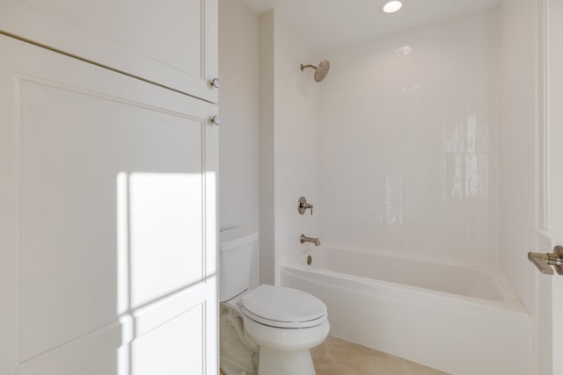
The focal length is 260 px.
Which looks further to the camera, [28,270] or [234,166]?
[234,166]

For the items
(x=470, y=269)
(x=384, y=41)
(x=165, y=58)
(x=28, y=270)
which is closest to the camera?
(x=28, y=270)

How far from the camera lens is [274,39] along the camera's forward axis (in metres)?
2.00

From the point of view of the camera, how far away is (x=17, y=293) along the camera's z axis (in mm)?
533

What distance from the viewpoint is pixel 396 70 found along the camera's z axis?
2.32 m

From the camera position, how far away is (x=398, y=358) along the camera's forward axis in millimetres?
1667

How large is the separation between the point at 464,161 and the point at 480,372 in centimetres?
144

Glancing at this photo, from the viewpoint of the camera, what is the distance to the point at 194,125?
94cm

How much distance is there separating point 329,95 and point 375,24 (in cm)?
70

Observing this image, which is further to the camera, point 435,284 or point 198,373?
point 435,284

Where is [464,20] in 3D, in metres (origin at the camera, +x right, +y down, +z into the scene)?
(1.45, -1.33, 2.07)

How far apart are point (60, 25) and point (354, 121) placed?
230 cm

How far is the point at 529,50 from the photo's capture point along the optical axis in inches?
50.2

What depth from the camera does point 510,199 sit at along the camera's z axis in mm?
1711

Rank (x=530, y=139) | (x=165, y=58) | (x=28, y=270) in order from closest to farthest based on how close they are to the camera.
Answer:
(x=28, y=270), (x=165, y=58), (x=530, y=139)

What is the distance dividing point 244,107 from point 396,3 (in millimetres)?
1359

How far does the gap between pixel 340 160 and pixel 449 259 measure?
4.11ft

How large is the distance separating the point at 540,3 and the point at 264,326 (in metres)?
1.85

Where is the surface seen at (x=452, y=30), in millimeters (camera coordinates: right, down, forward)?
(1388, -1277, 2111)

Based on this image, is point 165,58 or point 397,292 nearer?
point 165,58

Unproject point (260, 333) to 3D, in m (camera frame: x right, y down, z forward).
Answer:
(-0.10, 0.72, 1.29)

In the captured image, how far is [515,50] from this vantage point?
1.52 metres

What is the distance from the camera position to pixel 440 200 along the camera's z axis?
216 centimetres
